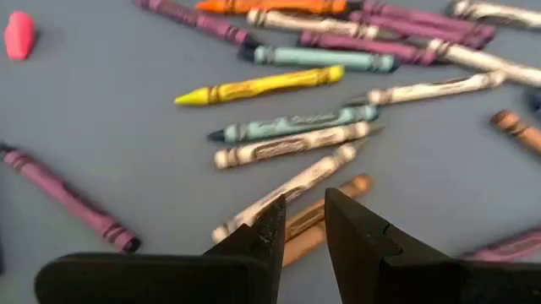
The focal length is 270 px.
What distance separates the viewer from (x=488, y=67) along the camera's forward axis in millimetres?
155

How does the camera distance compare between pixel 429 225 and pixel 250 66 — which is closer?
pixel 429 225

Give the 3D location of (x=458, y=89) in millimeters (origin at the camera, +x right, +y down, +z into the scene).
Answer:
(103, -36, 150)

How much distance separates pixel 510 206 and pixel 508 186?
1.0 cm

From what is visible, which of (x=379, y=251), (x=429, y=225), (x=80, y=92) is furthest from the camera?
(x=80, y=92)

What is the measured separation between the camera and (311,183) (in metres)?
0.13

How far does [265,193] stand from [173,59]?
0.317ft

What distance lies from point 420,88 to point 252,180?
10.3cm

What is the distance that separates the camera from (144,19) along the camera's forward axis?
0.559 feet

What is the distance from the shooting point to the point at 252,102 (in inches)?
5.93

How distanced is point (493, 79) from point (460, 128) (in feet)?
0.12

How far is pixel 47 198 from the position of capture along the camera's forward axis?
131mm

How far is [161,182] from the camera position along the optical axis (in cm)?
13.4

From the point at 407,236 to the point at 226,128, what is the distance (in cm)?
9.6

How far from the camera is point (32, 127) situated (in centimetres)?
14.3

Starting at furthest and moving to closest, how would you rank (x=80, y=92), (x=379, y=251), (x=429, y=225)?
(x=80, y=92) > (x=429, y=225) > (x=379, y=251)

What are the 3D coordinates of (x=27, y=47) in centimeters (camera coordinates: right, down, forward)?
(-14.3, -6.2, 15.8)

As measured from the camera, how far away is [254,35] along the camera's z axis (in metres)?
0.17

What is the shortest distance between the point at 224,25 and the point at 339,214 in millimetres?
132

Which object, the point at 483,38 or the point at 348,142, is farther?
the point at 483,38

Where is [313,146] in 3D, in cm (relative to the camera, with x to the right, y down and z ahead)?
(2.0, -0.4, 13.7)

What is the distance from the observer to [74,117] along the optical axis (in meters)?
0.15
